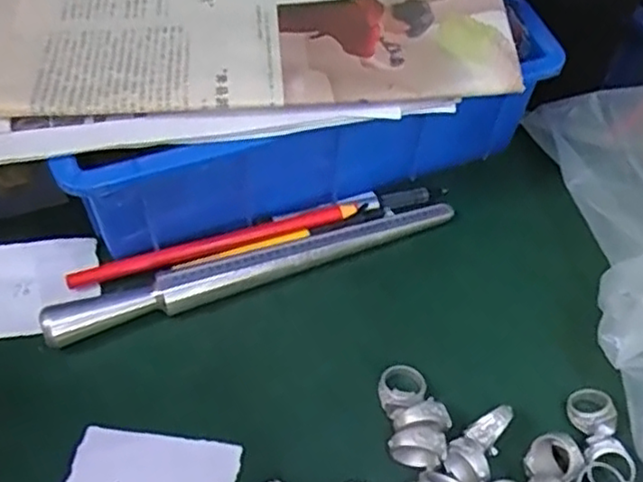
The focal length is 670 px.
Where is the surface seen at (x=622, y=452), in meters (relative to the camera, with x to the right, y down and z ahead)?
(0.147, 0.104, 0.324)

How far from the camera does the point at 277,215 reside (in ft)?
1.334

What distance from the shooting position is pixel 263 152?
0.390 meters

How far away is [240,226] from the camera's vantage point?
0.399 m

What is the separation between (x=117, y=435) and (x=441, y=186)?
241 mm

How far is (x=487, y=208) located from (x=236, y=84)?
0.600ft

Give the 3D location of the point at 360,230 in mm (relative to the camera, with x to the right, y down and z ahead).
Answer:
(24, -6, 402)

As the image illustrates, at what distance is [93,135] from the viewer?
0.334m

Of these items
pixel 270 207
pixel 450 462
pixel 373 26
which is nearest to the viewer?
pixel 450 462

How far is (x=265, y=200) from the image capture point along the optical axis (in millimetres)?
403

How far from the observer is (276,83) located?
0.333 metres

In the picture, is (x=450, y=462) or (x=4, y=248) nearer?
(x=450, y=462)

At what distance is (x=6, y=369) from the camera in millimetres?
360

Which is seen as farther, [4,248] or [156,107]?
[4,248]

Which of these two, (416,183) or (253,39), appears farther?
(416,183)

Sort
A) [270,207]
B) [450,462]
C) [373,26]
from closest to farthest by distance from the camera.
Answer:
1. [450,462]
2. [373,26]
3. [270,207]

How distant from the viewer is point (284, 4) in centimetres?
37.2

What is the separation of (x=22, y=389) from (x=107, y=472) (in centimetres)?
6.8

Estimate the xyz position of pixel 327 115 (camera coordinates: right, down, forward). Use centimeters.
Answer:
(0.3, -6.2, 33.4)

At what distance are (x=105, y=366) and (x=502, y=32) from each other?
26.9 cm

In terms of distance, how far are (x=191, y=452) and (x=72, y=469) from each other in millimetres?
55

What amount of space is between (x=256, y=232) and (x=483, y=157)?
0.532 ft

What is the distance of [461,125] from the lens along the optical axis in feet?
1.298
